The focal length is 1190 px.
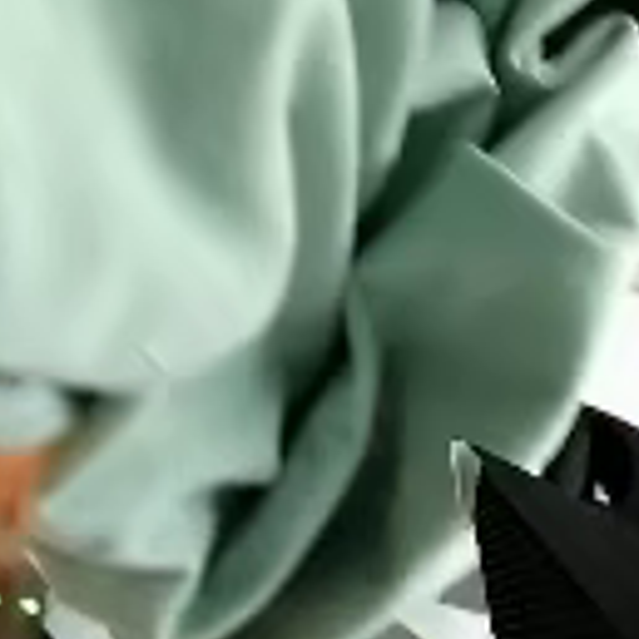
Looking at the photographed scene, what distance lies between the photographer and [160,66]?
0.536 ft

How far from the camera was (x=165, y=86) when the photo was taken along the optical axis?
16.4 centimetres

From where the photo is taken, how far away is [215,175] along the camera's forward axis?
171mm

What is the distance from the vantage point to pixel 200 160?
0.169 m

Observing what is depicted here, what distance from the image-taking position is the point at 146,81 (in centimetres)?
16.2

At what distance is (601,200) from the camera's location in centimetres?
27.1

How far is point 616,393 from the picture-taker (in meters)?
4.323

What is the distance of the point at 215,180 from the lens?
0.563ft
